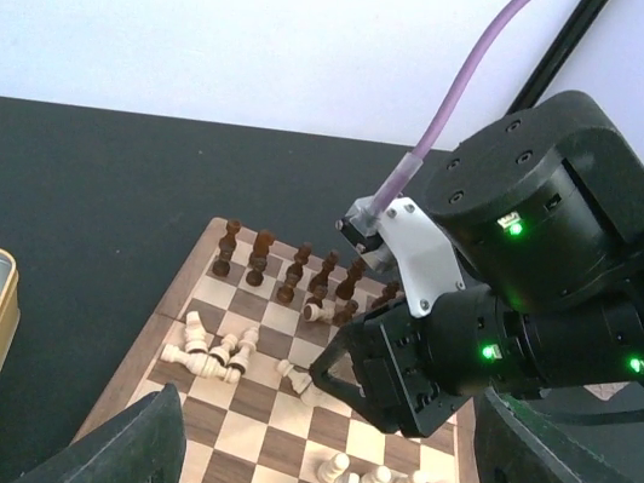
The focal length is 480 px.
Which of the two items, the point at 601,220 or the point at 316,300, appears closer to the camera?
the point at 601,220

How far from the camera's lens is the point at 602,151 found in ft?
0.500

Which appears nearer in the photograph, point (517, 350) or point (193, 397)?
point (517, 350)

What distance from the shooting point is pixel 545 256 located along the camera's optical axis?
0.166 m

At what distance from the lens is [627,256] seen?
0.554 ft

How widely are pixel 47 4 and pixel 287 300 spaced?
43.2cm

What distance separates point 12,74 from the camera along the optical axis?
57.0 centimetres

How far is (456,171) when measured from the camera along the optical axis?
0.623 ft

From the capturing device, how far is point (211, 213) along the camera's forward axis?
527 millimetres

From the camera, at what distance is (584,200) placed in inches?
6.35

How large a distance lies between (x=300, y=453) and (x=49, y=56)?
54.0 cm

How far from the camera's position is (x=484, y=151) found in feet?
0.606

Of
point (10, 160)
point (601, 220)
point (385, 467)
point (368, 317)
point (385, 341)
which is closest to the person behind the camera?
point (601, 220)

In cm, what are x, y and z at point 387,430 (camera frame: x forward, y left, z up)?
(25.7, -3.6, -10.4)

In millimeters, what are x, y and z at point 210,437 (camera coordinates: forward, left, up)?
(317, 76, -133)

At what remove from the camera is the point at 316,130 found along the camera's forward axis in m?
0.807

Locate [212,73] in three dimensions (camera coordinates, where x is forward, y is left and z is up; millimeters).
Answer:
(665, 152, 233)

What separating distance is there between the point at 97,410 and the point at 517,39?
2.816 ft

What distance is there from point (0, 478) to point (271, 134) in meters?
0.538

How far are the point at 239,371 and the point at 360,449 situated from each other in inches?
4.26

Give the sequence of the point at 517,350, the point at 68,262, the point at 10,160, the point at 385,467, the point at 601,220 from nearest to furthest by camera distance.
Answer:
the point at 601,220 → the point at 517,350 → the point at 385,467 → the point at 68,262 → the point at 10,160

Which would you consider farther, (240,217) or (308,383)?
(240,217)

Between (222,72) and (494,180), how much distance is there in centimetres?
58.3
